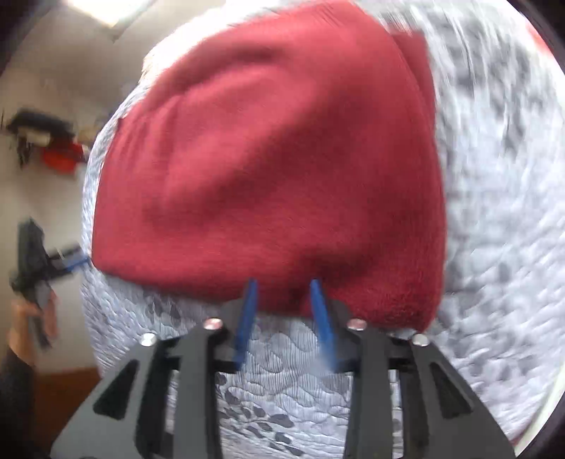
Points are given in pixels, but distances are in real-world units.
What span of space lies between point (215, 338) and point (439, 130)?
0.197 meters

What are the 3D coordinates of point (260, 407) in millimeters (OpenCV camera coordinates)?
(-24, 202, 182)

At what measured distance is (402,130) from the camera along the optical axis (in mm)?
88

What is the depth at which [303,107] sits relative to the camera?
106mm

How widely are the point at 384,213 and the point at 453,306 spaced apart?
0.344 feet

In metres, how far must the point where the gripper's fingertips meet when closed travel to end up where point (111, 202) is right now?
0.277

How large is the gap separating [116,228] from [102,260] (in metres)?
0.092

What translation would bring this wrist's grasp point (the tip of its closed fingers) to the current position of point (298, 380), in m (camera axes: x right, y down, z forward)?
(0.015, 0.109, 0.042)

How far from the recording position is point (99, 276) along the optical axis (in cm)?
32.2

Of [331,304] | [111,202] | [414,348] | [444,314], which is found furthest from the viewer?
[111,202]

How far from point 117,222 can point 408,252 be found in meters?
0.311

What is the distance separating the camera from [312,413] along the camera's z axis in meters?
0.160

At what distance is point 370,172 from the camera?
0.099 m

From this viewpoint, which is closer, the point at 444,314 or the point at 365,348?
the point at 365,348

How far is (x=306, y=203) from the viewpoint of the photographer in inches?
4.60

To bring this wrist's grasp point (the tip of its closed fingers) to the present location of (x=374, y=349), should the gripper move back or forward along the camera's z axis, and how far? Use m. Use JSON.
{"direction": "back", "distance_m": 0.069}

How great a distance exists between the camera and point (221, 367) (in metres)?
0.063

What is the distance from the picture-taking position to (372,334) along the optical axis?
0.220 feet

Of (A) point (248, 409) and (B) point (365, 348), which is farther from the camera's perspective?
(A) point (248, 409)

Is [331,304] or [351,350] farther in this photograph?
[331,304]

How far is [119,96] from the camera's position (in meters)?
1.475

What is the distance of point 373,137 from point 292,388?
222 mm

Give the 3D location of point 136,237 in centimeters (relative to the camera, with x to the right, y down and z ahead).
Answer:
(-15.9, 0.8, 19.8)

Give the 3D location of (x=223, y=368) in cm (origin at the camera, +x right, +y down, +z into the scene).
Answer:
(-2.1, 4.9, 6.3)

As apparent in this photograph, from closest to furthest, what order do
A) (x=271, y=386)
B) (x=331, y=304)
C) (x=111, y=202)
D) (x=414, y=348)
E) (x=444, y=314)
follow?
(x=414, y=348) → (x=331, y=304) → (x=444, y=314) → (x=271, y=386) → (x=111, y=202)

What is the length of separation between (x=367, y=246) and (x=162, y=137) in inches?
7.87

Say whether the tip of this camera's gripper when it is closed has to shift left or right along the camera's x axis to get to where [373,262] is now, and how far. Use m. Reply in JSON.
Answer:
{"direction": "right", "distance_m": 0.046}
